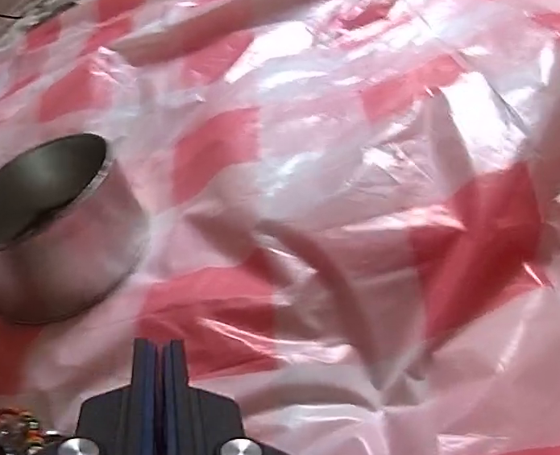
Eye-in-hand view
| the surface at [171, 148] observed depth | 29.3 cm. |
| the surface at [379, 308] ↔ the surface at [389, 328] distance | 0.8 cm. |
| the surface at [257, 226] depth estimate | 20.9 cm. |
| the surface at [389, 328] camera range | 17.0 cm. |
| camera range to the surface at [170, 423] | 8.9 cm. |
